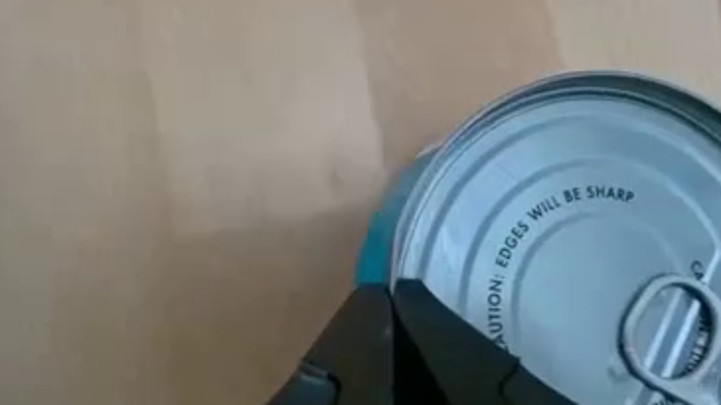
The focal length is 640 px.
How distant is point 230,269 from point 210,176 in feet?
0.064

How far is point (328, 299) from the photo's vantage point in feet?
0.438

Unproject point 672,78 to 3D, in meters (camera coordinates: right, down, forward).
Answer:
(0.072, -0.029, 0.152)

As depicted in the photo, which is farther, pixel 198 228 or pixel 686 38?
pixel 686 38

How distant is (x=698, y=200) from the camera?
0.121 metres

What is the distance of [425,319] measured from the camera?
0.296 ft

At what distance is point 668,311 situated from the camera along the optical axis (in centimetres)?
11.7

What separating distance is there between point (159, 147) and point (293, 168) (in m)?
0.028

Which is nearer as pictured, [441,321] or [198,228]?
[441,321]

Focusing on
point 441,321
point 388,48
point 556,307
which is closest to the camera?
point 441,321

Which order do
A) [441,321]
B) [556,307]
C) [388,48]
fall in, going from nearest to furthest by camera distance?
[441,321]
[556,307]
[388,48]

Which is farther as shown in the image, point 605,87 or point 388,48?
point 388,48

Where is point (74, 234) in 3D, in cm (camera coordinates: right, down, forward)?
(-5.7, 0.6, 12.6)

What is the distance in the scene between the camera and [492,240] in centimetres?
11.4

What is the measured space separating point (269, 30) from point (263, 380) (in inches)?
2.87

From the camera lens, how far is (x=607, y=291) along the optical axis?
0.381ft

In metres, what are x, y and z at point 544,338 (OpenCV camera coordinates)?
(0.032, 0.024, 0.114)

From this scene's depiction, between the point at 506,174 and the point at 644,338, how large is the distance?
3.8cm

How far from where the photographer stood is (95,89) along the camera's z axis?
12.9 centimetres

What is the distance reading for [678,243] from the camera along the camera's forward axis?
11.9cm

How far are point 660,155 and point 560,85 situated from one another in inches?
0.91

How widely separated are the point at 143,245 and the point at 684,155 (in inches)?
4.14

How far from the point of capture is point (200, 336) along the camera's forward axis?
0.421 feet
